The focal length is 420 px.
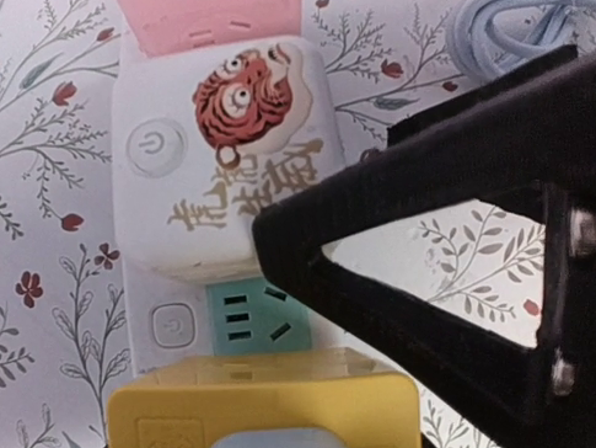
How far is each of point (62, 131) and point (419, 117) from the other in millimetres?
172

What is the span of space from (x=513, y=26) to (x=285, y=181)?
0.685ft

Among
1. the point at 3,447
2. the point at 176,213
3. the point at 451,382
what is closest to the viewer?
the point at 451,382

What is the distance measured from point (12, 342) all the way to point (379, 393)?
0.598 feet

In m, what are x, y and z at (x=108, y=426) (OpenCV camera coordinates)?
(-0.035, 0.037, 0.066)

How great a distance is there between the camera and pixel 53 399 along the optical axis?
0.16 meters

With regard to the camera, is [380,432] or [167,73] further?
[167,73]

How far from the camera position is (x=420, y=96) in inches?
7.74

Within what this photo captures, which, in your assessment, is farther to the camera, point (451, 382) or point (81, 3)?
point (81, 3)

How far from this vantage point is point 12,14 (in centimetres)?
21.1

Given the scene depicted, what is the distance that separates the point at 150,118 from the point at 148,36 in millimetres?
50

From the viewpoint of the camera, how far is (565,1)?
7.30 inches

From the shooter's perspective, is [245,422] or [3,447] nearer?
[245,422]

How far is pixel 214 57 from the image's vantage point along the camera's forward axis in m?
0.10

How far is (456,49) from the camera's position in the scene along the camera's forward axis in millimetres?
181

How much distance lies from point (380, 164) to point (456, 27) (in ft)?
0.52

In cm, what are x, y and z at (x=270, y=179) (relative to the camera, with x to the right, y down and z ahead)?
(-0.6, -1.0, 9.2)

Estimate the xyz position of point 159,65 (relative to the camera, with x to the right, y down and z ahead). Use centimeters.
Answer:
(-3.5, -4.1, 9.8)

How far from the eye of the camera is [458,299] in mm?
174

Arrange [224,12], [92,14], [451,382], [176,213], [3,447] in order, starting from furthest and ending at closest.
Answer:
[92,14] → [3,447] → [224,12] → [176,213] → [451,382]

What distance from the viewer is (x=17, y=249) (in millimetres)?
176

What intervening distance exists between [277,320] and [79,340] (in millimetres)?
103

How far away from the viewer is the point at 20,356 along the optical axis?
164mm
